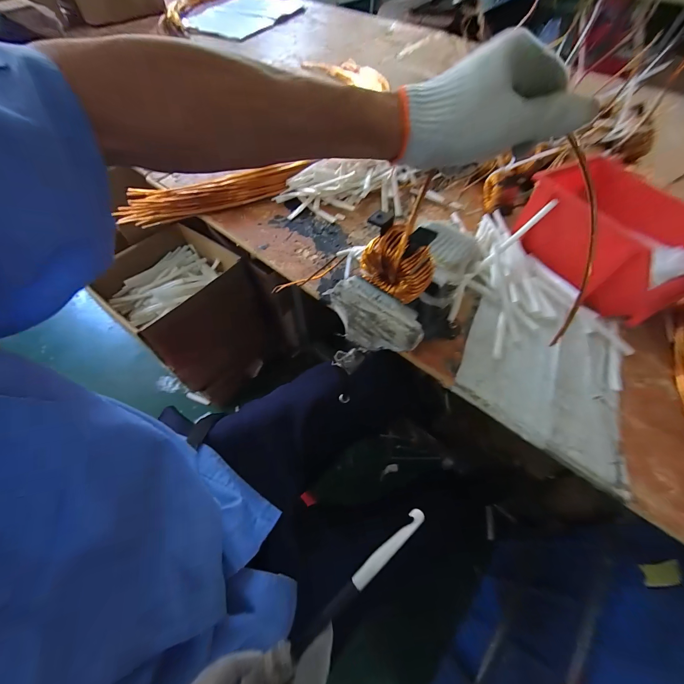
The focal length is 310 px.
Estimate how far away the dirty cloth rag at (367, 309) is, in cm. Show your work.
Edge pixels: (326, 292), (416, 347)
Physical size ≈ 11.4 cm
Size in pixels = √((416 − 326)² + (347 − 292)²) = 105 px
Depth = focal length × physical size / size in pixels = 310 × 11.4 / 105 = 33.7 cm
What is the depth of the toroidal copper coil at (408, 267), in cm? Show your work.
Edge pixels: (370, 241), (425, 290)
Physical size ≈ 7.4 cm
Size in pixels = √((425 − 370)² + (290 − 241)²) = 74 px
Depth = focal length × physical size / size in pixels = 310 × 7.4 / 74 = 31.0 cm
